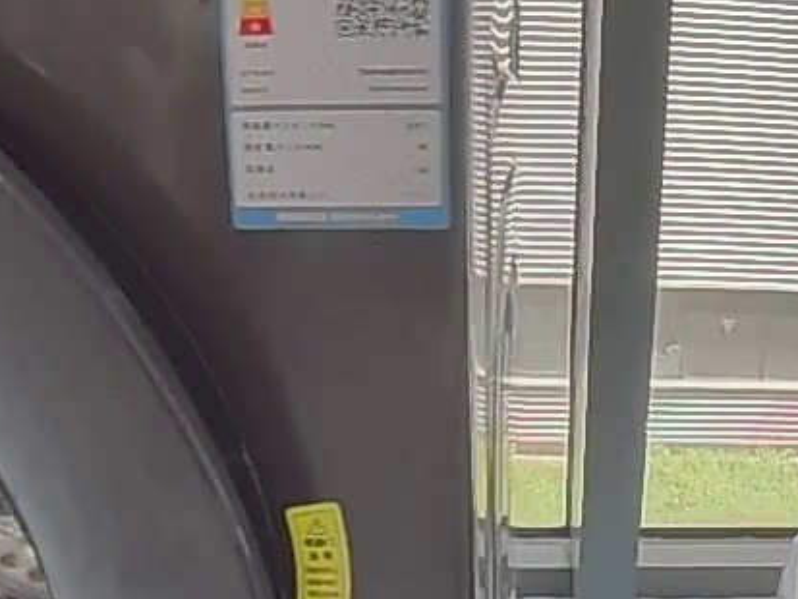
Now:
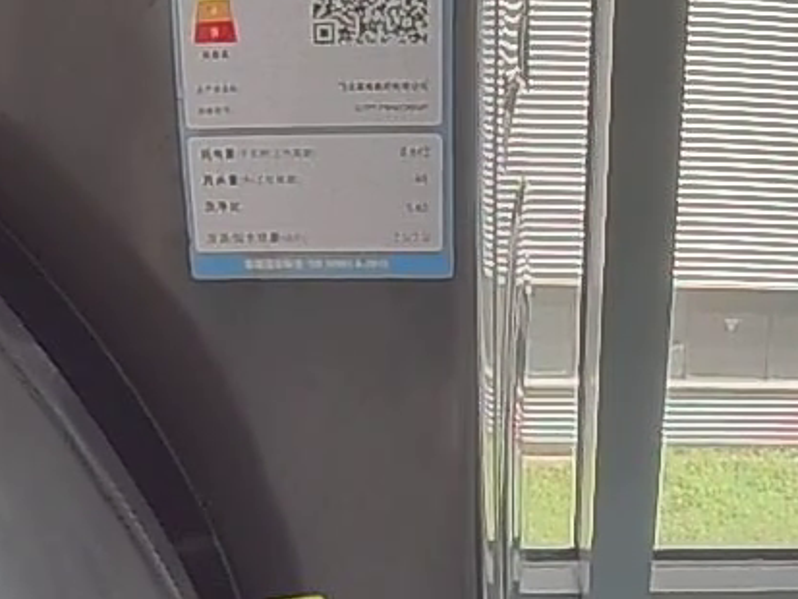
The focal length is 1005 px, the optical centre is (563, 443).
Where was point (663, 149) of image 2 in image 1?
[646, 147]
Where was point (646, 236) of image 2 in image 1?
[630, 229]
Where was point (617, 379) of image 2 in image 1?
[604, 366]
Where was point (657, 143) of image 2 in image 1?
[641, 141]
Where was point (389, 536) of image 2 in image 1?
[392, 454]
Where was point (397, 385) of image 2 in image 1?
[402, 323]
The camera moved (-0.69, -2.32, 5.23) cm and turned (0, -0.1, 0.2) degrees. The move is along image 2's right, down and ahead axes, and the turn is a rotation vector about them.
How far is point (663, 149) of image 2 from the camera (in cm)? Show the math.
Match in image 1: (646, 147)
Lens distortion: too large to triangulate
Depth ~ 86.8 cm
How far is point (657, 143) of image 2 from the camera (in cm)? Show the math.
Match in image 1: (641, 141)
Lens distortion: too large to triangulate
Depth ~ 86.6 cm
